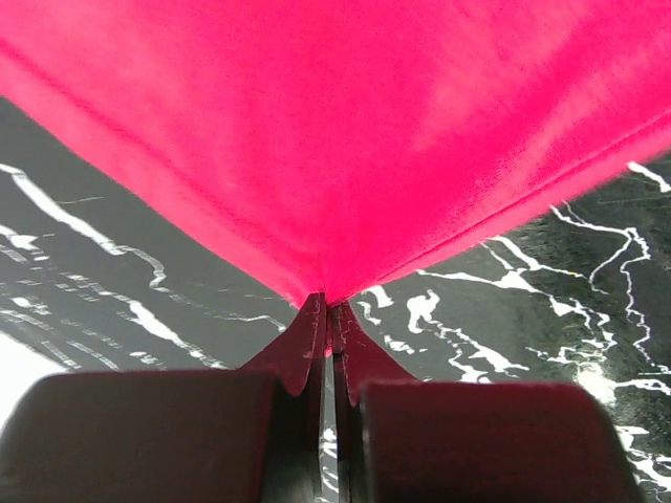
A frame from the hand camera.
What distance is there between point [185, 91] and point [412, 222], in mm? 79 mm
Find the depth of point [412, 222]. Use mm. 131 mm
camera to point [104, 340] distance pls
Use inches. 9.1 in
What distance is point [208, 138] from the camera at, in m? 0.128 m
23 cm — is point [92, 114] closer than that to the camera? yes
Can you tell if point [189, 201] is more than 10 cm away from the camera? yes
